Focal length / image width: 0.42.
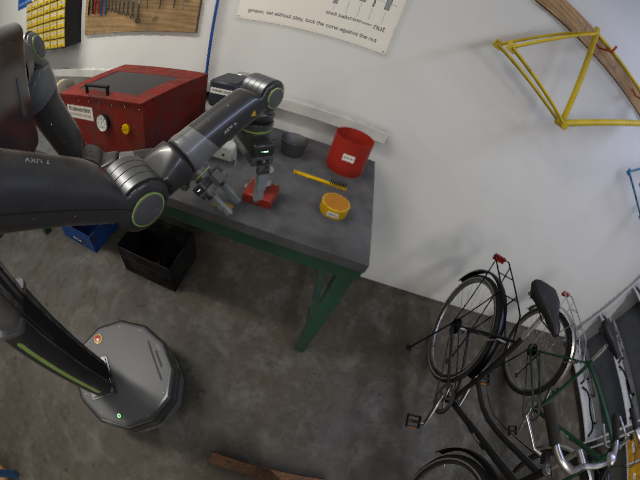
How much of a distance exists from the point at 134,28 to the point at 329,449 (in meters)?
2.478

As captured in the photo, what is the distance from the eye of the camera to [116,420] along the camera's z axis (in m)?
0.701

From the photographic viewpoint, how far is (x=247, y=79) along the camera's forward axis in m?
0.416

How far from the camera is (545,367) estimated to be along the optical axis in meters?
1.770

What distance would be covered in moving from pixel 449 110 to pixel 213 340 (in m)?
1.675

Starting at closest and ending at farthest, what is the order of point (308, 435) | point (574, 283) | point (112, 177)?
point (112, 177) < point (308, 435) < point (574, 283)

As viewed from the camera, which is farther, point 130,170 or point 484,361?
point 484,361

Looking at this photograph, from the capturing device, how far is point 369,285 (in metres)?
1.913

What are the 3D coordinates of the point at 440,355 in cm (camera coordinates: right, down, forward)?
(84.9, 81.4, 165.0)

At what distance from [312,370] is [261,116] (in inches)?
52.70

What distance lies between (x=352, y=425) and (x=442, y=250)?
119.6 centimetres

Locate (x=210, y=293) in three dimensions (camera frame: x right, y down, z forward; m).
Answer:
(-0.665, 0.325, 1.523)

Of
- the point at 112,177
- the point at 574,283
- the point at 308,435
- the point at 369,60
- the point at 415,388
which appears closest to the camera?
the point at 112,177

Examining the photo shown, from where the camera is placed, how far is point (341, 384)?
1369 mm

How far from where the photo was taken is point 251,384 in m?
1.240

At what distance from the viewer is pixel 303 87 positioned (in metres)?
1.107

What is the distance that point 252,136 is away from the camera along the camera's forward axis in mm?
481

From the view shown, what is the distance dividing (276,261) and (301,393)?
0.892 m

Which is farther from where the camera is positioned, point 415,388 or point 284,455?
point 415,388

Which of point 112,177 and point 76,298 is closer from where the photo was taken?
point 112,177

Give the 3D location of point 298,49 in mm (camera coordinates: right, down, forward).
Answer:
(-95, -840, 981)

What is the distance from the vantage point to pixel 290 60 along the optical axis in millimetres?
1022

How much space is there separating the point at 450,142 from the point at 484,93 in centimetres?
30.4
